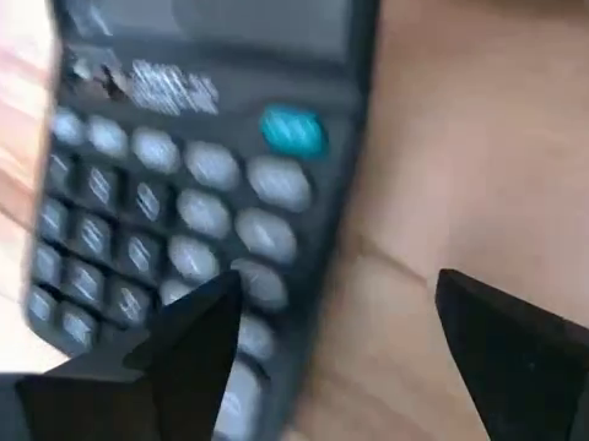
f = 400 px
Is pixel (12, 125) more remote from the camera than pixel (43, 293)? Answer yes or no.
yes
Is pixel (502, 360) more remote from the camera than pixel (296, 281)? Answer yes or no.
no
Is pixel (511, 192) more remote from the camera than pixel (538, 316)? Answer yes or no.
yes
the depth at pixel (301, 270) in centimetres? Just the number.
10.9
